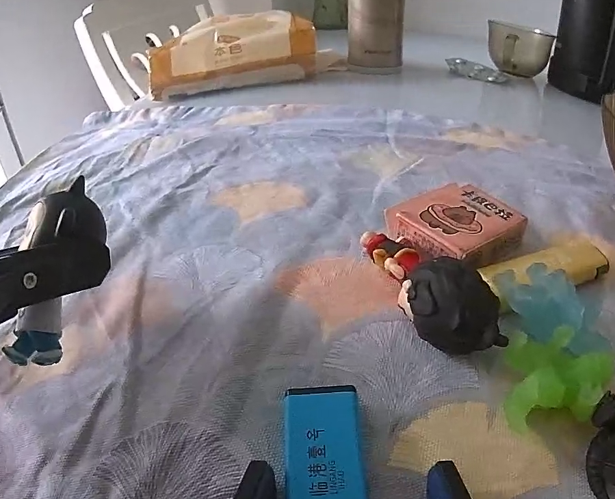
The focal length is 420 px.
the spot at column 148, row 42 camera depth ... 27 inches
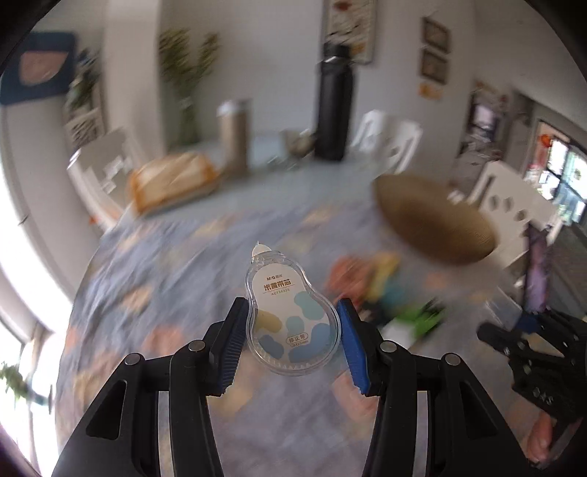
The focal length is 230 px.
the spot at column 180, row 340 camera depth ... 8 inches
